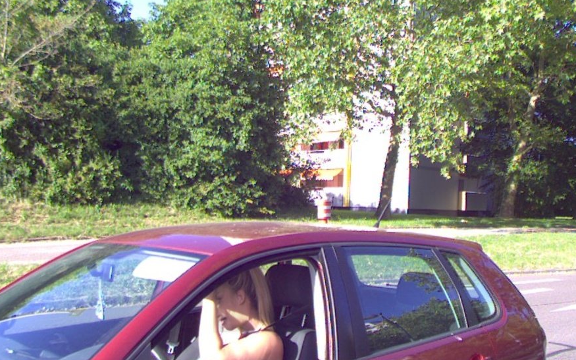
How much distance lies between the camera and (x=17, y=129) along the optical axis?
1979cm

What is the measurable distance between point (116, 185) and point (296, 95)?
685cm

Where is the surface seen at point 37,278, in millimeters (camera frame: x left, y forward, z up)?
(1112, 2850, -418)

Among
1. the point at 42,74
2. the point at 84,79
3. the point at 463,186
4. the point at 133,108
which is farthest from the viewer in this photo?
the point at 463,186

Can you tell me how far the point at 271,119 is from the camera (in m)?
23.9

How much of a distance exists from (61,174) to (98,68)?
4.74 meters

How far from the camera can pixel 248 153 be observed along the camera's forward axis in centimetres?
2367

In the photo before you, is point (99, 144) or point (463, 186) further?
point (463, 186)

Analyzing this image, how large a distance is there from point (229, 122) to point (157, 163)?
291 cm

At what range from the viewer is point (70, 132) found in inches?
824

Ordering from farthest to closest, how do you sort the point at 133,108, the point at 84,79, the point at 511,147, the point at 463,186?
the point at 463,186 > the point at 511,147 > the point at 133,108 > the point at 84,79

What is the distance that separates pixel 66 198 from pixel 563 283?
1386 centimetres

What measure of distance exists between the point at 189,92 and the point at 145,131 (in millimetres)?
2017

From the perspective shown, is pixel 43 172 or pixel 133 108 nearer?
pixel 43 172

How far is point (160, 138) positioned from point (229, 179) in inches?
106

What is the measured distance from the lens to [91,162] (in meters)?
20.1

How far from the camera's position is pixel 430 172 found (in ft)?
155

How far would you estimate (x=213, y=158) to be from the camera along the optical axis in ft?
73.0

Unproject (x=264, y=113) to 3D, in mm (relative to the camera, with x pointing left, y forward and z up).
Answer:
(875, 23600, 2300)

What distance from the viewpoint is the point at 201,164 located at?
2205 centimetres

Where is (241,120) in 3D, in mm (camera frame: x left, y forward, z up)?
(1647, 22808, 1981)

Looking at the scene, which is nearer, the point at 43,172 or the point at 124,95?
the point at 43,172

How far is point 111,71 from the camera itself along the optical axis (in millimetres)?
22577
